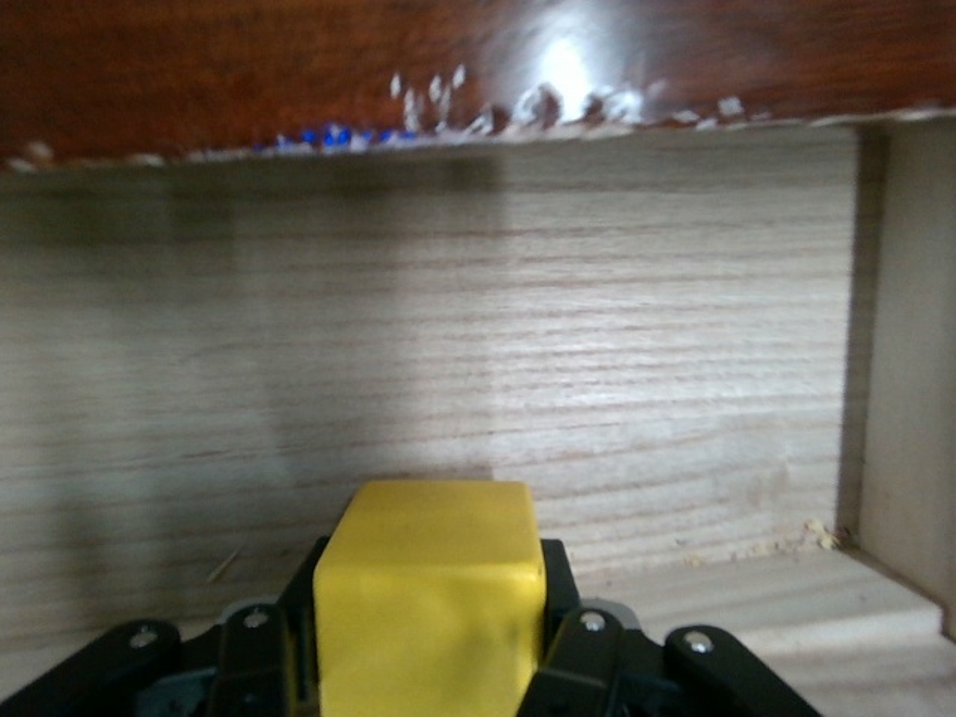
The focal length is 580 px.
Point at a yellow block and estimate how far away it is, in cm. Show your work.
Location: (429, 574)
Edges: (315, 598), (544, 598)
Apparent size = 544 - 315 = 229 px
Actual size ≈ 4.7 cm
Distance = focal length * actual size / apparent size = 580 * 4.7 / 229 = 11.9 cm
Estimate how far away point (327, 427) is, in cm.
18.3
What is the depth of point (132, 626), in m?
0.112
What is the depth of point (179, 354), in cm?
17.5
